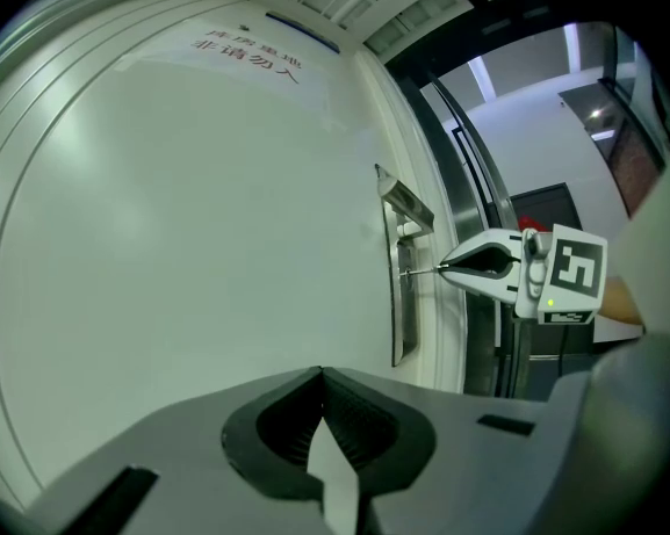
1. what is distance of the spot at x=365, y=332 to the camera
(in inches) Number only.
7.9
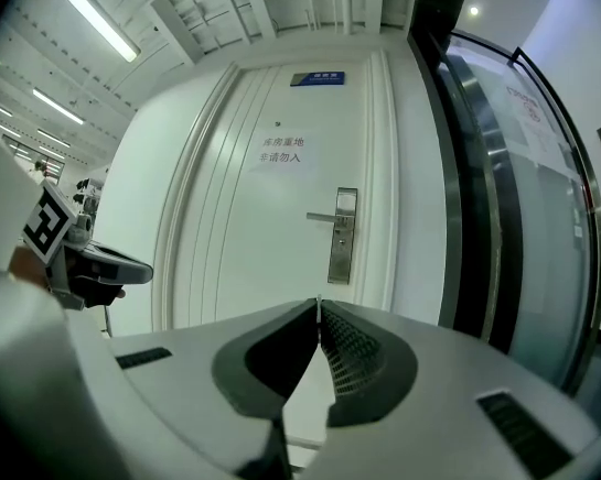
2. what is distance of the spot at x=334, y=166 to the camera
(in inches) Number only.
23.7
